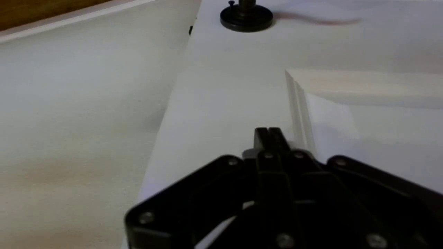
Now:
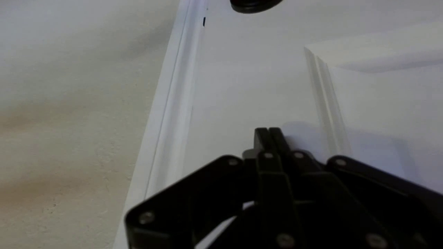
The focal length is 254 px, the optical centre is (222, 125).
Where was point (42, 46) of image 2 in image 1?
[71, 105]
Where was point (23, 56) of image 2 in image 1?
[54, 112]
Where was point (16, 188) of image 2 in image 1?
[54, 238]
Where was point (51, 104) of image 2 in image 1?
[82, 163]
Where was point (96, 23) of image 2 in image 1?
[120, 90]
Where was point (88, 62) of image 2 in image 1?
[113, 128]
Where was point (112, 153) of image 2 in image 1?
hidden
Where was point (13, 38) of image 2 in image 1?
[44, 91]
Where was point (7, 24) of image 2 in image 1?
[36, 75]
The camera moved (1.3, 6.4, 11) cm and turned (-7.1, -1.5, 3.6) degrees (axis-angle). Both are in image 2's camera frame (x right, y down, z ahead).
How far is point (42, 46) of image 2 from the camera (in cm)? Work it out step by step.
In image 1: (71, 105)
Lens distortion: small
With the camera's turn undone = (71, 105) rotated by (7.1, 1.5, -3.6) degrees = (76, 83)
Parallax in y = 83 - 46 = 37 px
Pixels from centre = 83 - 125 = -42 px
Depth = (focal length * move down - pixels from centre * move ahead) / parallax = (254 * 6.4 - (-42) * 11) / 37 = (1625.6 - (-462)) / 37 = 2087.6 / 37 = 56.4 cm
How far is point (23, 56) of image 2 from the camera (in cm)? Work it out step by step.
In image 1: (54, 112)
Lens distortion: small
With the camera's turn undone = (54, 112) rotated by (7.1, 1.5, -3.6) degrees = (60, 91)
Parallax in x = 60 - 23 = 37 px
Pixels from centre = 60 - 222 = -162 px
Depth = (focal length * move right - pixels from centre * move ahead) / parallax = (254 * 1.3 - (-162) * 11) / 37 = (330.2 - (-1782)) / 37 = 2112.2 / 37 = 57.1 cm
